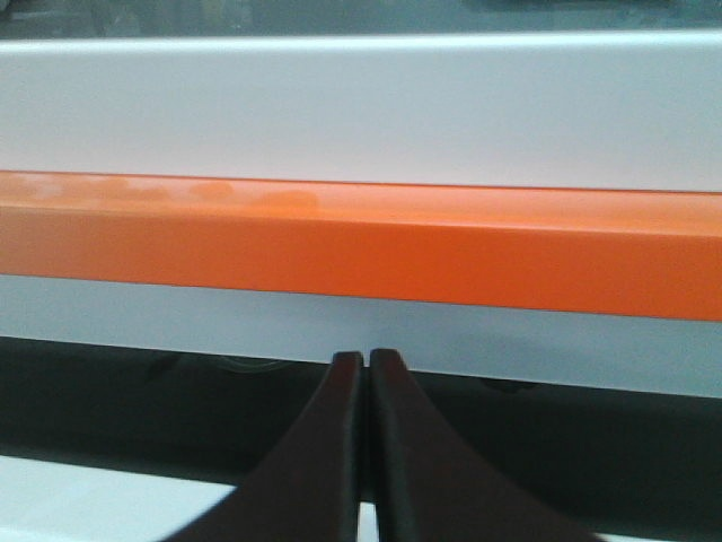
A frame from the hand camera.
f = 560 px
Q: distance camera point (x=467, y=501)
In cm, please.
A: 6.4 cm or so.
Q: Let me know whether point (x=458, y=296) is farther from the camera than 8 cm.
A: Yes
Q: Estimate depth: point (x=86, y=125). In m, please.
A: That's 0.156 m.
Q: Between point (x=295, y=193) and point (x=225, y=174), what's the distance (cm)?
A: Best guess: 2.3 cm.
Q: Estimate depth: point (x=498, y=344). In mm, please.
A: Approximately 158 mm.
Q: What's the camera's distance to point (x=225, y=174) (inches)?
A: I'd estimate 6.2 in.
